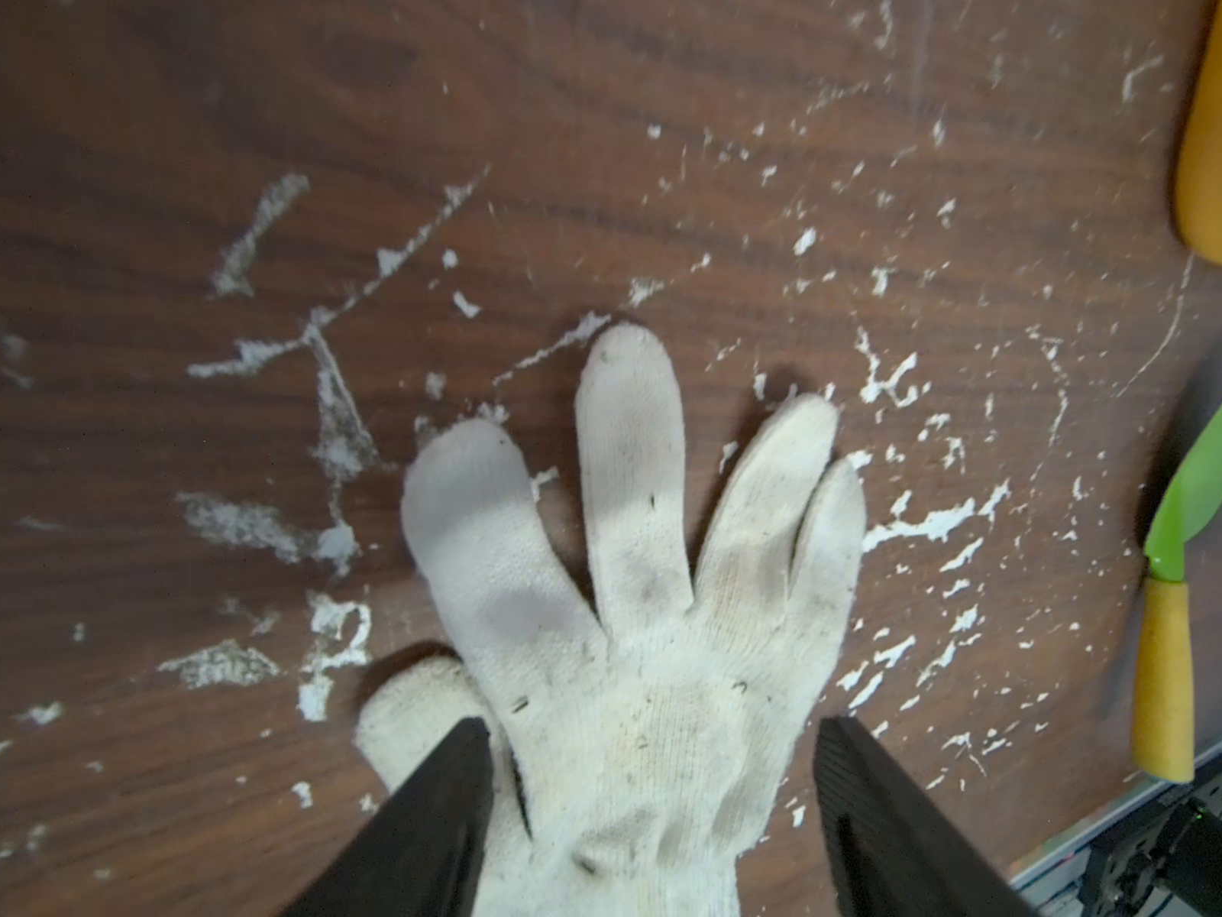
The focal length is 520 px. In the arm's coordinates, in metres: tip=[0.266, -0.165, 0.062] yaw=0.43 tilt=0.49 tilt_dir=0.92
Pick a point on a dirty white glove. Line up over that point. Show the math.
Dirty white glove: at (648, 602)
Going straight down, the gripper lands at: (581, 628)
Error right in the picture: about 0.019 m
Error up in the picture: about 0.002 m
Picture right, in the arm's axes = (cos(yaw), sin(yaw)) = (cos(0.43), sin(0.43)) = (0.909, 0.417)
Picture up, in the arm's axes = (-sin(yaw), cos(yaw)) = (-0.417, 0.909)
Move = error right * picture right + error up * picture up = 0.019 * (0.909, 0.417) + 0.002 * (-0.417, 0.909) = (0.016, 0.010) m
New position = tip + move = (0.266, -0.165) + (0.016, 0.010) = (0.282, -0.155) m
Distance to move = sqrt(0.016^2 + 0.010^2) = 0.019 m
Lined up already (within 0.02 m)? 0.019 < 0.02, so yes
